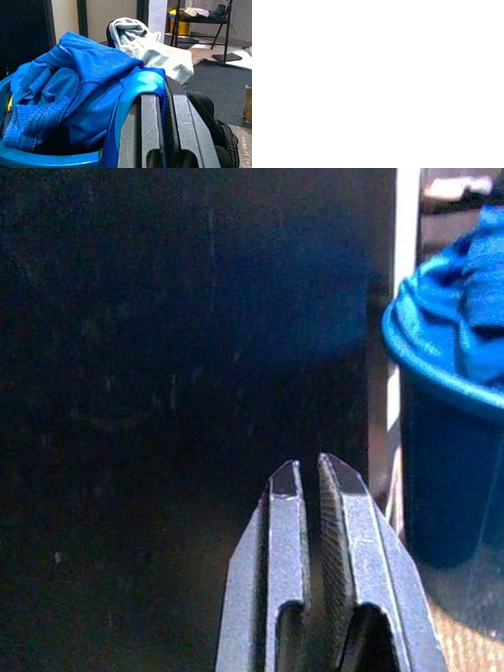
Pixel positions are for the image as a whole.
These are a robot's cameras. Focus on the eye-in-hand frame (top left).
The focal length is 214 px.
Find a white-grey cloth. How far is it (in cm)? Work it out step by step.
Location: (151, 49)
Endpoints: (109, 24), (193, 72)
Size in pixels = sqrt((193 - 109)^2 + (72 - 24)^2) = 97 px
Real size: about 17.1 cm
Depth = focal length * real size / size in pixels = 214 * 17.1 / 97 = 37.7 cm
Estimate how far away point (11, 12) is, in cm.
39.9
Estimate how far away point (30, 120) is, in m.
0.242
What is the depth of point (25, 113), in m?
0.268
